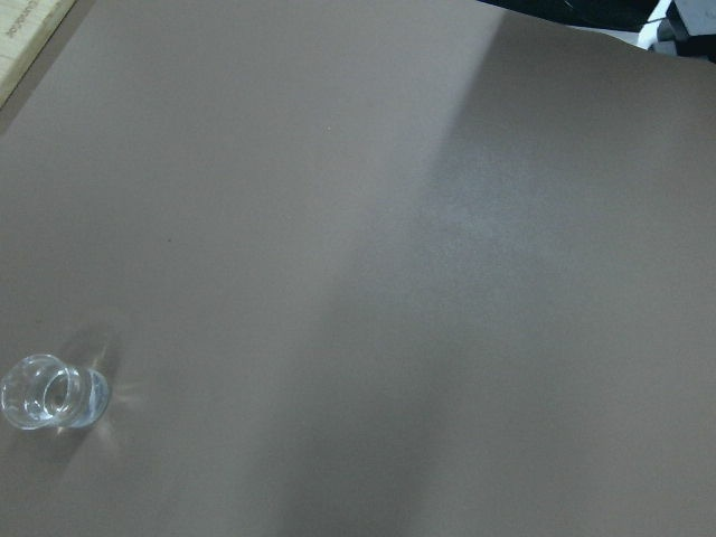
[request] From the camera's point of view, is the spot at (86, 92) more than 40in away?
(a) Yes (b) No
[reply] b
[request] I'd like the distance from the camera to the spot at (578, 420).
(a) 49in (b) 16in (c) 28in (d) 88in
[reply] b
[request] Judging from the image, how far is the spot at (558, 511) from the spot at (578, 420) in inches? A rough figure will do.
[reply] 3in.
